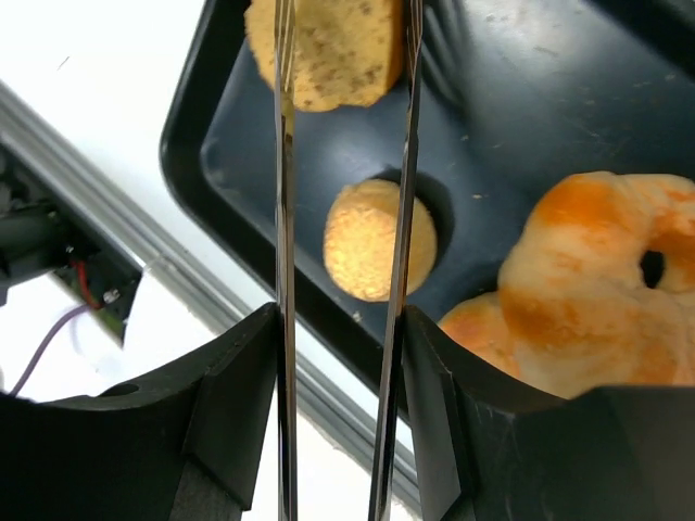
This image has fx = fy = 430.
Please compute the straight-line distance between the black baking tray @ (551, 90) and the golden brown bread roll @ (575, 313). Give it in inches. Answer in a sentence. The segment joining the black baking tray @ (551, 90) and the golden brown bread roll @ (575, 313) has a length of 3.9 in.
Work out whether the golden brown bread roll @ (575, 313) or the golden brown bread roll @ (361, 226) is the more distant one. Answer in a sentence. Out of the golden brown bread roll @ (575, 313) and the golden brown bread roll @ (361, 226), the one further from the camera is the golden brown bread roll @ (361, 226).
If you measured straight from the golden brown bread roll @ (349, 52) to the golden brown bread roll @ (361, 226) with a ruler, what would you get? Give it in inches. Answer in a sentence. Between the golden brown bread roll @ (349, 52) and the golden brown bread roll @ (361, 226), the distance is 3.2 in.
